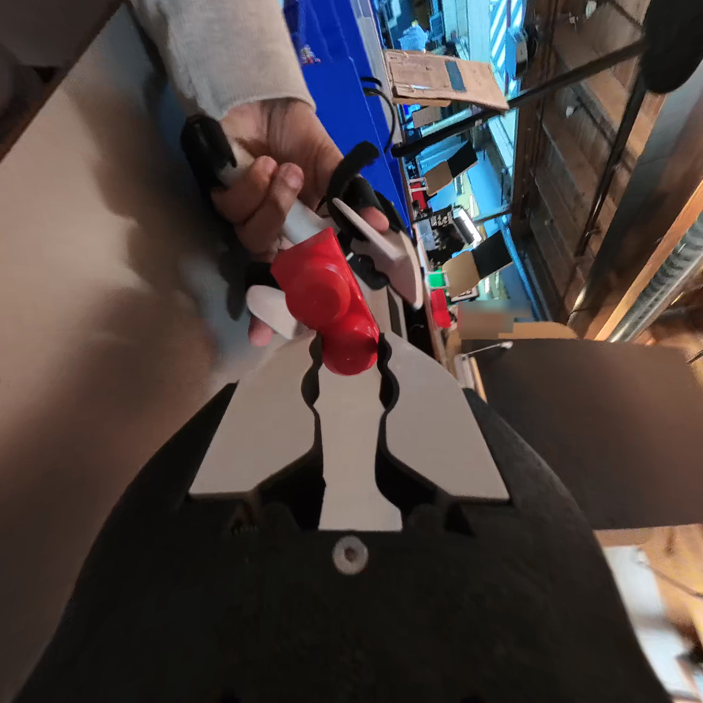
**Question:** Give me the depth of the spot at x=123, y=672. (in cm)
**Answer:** Approx. 3.8 cm

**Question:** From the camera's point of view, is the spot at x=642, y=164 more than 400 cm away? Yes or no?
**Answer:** No

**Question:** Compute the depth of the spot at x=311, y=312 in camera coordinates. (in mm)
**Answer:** Approx. 122 mm

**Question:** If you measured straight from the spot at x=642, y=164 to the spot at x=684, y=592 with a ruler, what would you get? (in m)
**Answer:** Approx. 5.684 m

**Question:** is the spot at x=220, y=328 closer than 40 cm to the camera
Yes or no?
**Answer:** Yes

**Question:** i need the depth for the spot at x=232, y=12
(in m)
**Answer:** Approx. 0.157 m

